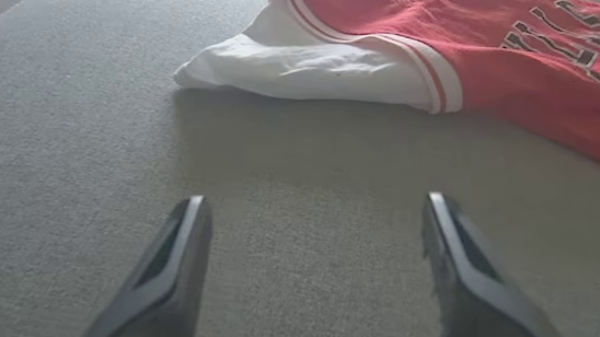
> Checking: how far is the surface at 255,236 from my camera right now? Roughly is fine. Answer in a sentence.
The depth is 226 millimetres.
> Identify the one closer to the camera: the surface at 295,304 or the surface at 558,113. Answer in a sentence.
The nearer one is the surface at 295,304.
> Can you estimate how far the surface at 384,194 is from the surface at 295,304? Roughly is fine. Answer in a sentence.
That's roughly 75 millimetres.
> how far away is the surface at 321,108 from the camera in this shot
Roughly is fine. Tell me briefly.
Roughly 293 millimetres.
> From where the camera stands, is the surface at 267,302 or the surface at 384,194 closer? Tell me briefly.
The surface at 267,302, it seems.
